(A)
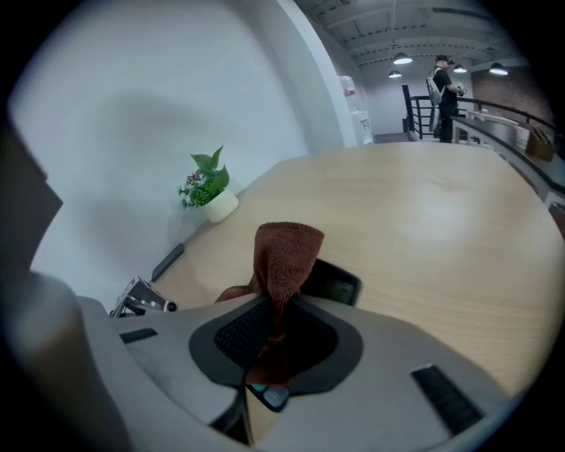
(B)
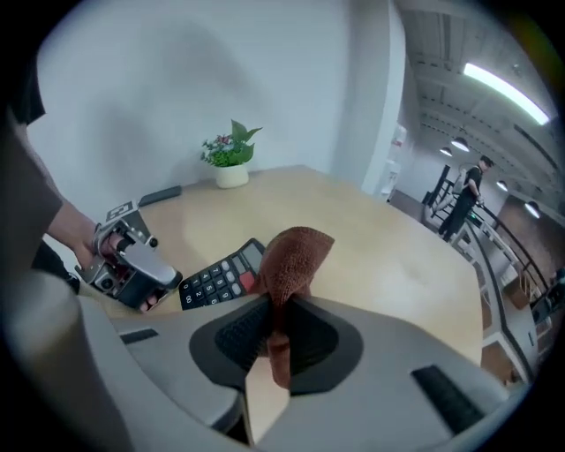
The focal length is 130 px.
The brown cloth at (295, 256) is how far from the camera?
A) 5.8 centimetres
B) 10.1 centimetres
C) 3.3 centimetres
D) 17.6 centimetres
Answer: B)
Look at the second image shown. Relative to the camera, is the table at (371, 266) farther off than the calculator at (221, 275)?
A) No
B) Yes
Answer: B)
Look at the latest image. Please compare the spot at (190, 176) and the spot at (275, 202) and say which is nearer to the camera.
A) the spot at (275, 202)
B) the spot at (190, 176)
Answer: A)
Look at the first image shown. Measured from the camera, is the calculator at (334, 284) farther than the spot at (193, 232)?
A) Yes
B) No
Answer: B)
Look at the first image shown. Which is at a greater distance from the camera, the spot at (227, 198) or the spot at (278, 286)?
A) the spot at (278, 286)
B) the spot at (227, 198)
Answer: B)
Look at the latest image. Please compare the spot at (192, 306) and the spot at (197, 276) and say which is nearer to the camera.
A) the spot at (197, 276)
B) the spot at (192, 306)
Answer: B)
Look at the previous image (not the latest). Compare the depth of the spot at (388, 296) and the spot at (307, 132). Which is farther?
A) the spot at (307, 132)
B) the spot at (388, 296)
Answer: A)
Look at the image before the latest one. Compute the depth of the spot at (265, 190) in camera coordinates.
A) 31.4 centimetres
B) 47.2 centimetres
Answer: B)
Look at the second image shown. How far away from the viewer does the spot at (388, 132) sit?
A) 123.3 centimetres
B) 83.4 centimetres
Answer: B)
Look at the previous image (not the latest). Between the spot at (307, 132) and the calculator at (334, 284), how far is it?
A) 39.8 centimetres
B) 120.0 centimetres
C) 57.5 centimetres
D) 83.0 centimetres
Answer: B)
